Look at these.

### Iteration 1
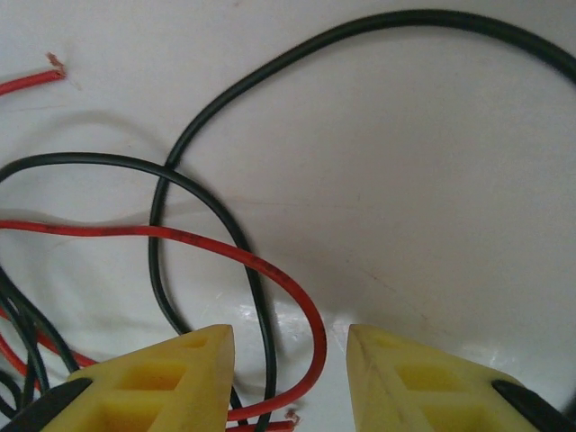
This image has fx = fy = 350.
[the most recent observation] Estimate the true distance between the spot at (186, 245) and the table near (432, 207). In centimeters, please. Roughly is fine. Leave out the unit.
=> 7
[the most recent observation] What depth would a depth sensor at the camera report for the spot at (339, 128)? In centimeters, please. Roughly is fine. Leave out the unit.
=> 9

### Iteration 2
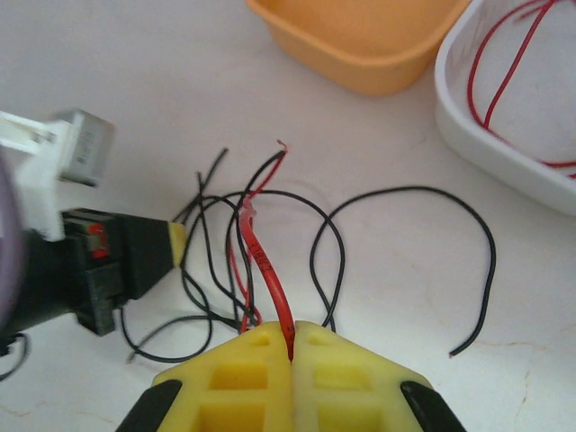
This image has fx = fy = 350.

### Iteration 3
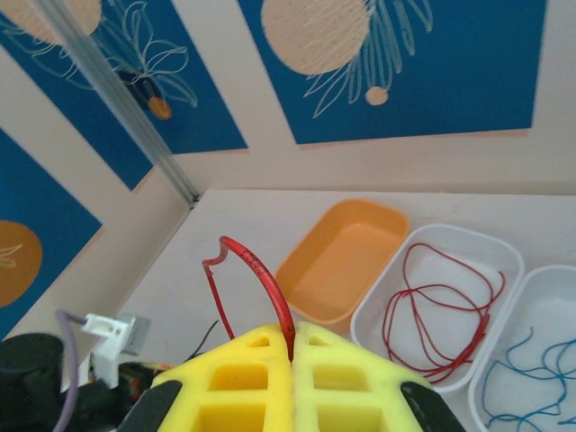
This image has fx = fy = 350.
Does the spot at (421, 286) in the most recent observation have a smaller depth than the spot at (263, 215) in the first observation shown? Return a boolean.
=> false

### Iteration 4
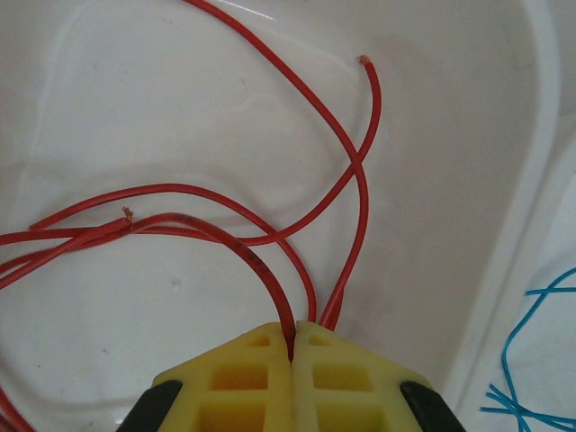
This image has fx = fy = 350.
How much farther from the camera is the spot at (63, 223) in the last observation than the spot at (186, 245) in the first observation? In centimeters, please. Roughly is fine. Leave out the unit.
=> 2
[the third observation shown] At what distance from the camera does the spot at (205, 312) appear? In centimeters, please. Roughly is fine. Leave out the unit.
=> 69
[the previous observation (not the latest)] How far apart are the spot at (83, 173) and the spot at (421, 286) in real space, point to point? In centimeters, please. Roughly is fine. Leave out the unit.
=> 72
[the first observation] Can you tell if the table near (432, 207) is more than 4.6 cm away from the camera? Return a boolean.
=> true
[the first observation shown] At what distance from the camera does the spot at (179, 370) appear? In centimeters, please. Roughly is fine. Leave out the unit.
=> 7
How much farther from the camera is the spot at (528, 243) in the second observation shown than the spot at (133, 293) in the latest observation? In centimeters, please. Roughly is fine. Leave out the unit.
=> 10
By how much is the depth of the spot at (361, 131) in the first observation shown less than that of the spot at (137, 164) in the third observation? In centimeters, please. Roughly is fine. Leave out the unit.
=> 81
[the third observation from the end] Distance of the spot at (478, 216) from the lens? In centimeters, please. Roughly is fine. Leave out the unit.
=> 25
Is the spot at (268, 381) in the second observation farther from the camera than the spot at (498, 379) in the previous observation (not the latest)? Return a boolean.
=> false
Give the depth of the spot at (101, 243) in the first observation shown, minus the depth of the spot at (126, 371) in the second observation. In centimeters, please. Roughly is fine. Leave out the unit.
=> -17
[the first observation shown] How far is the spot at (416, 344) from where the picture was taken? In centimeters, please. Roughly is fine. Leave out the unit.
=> 8
